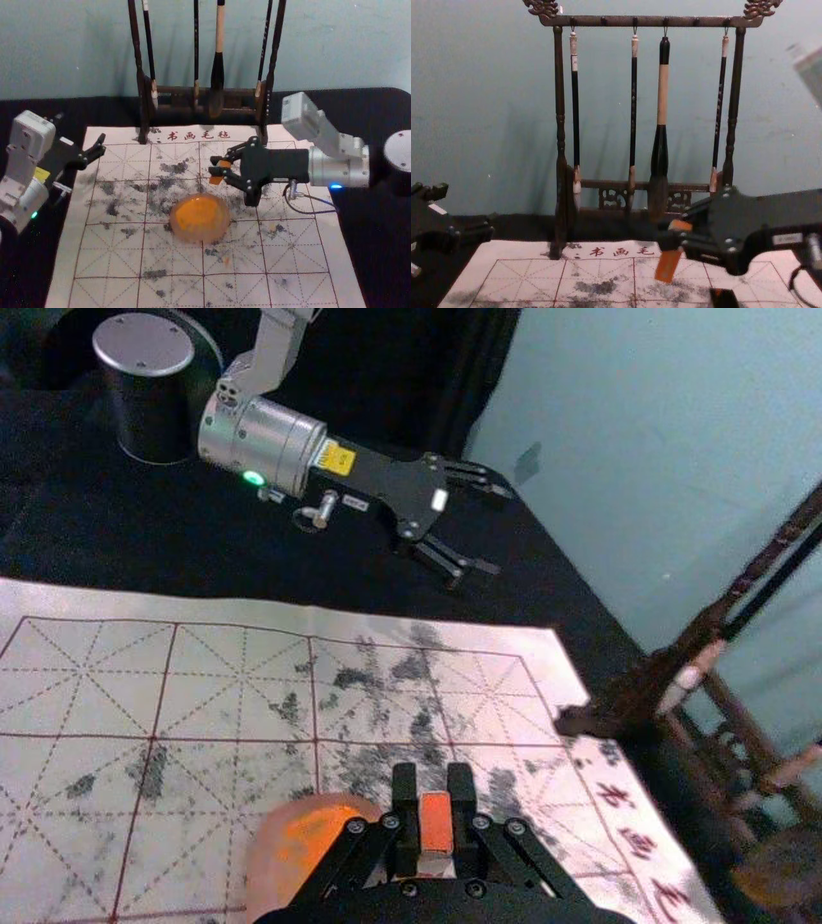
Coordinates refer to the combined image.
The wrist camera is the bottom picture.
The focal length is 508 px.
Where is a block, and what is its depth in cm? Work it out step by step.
Position in the image: (436, 826)
Edges: (434, 792), (436, 852)
Apparent size = sqrt((436 - 434)**2 + (852 - 792)**2) = 60 px
Actual size ~ 1.6 cm
Depth = focal length * actual size / apparent size = 508 * 1.6 / 60 = 13.5 cm
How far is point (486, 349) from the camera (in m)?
0.850
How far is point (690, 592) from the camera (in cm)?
49.7
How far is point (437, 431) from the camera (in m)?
0.938
